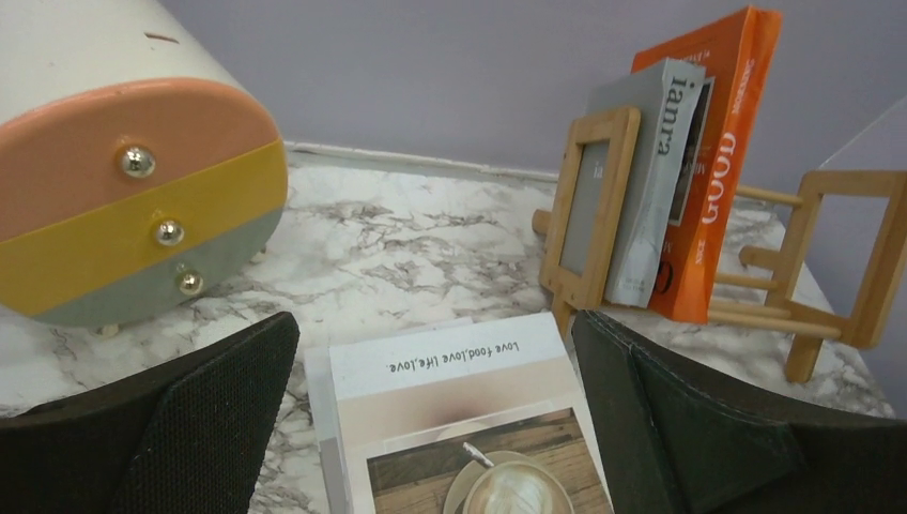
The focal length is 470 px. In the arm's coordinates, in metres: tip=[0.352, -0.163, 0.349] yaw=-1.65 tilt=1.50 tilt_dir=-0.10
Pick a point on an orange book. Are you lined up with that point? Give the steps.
Orange book: pixel (728, 47)
Where the gripper would land, going straight down: (383, 437)
Error right in the picture ≈ 0.254 m
Error up in the picture ≈ 0.302 m
Picture right, in the arm's axes = (cos(yaw), sin(yaw)) = (cos(-1.65), sin(-1.65)) = (-0.079, -0.997)
Picture up, in the arm's axes = (-sin(yaw), cos(yaw)) = (0.997, -0.079)
Move = error right × picture right + error up × picture up = 0.254 × (-0.079, -0.997) + 0.302 × (0.997, -0.079) = (0.281, -0.277) m
New position = tip + move = (0.352, -0.163) + (0.281, -0.277) = (0.633, -0.440) m
Distance to move = √(0.281² + (-0.277)²) = 0.395 m
Lined up (within 0.02 m)? 0.395 ≥ 0.02, so no
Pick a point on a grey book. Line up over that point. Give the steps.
Grey book: pixel (662, 88)
Where the gripper would land, going straight down: (383, 437)
Error right in the picture ≈ 0.210 m
Error up in the picture ≈ 0.285 m
Picture right, in the arm's axes = (cos(yaw), sin(yaw)) = (cos(-1.65), sin(-1.65)) = (-0.079, -0.997)
Picture up, in the arm's axes = (-sin(yaw), cos(yaw)) = (0.997, -0.079)
Move = error right × picture right + error up × picture up = 0.210 × (-0.079, -0.997) + 0.285 × (0.997, -0.079) = (0.268, -0.232) m
New position = tip + move = (0.352, -0.163) + (0.268, -0.232) = (0.620, -0.395) m
Distance to move = √(0.268² + (-0.232)²) = 0.354 m
Lined up to begin with (within 0.02 m)? 0.354 ≥ 0.02, so no
